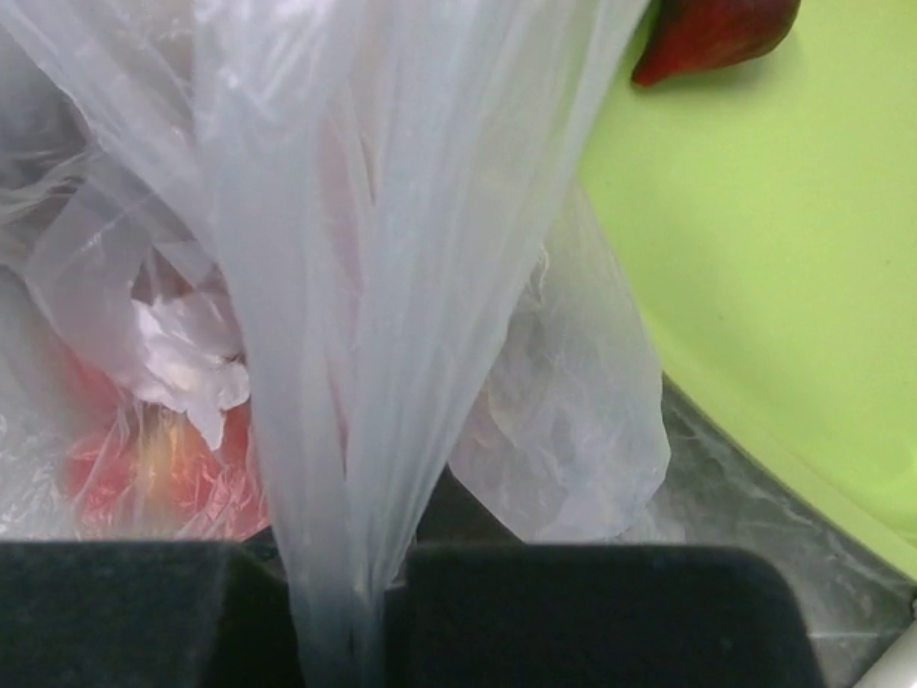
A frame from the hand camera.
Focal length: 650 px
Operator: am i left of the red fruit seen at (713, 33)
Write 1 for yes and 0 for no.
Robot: 1
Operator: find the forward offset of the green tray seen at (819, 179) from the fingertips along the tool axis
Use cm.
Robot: 15.4 centimetres
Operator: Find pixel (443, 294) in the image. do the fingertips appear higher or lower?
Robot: Lower
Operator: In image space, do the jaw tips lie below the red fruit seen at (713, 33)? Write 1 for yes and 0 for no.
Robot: 1
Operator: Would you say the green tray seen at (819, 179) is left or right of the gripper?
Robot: Right
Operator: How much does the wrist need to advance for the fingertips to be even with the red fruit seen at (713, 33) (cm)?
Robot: 16.8 centimetres
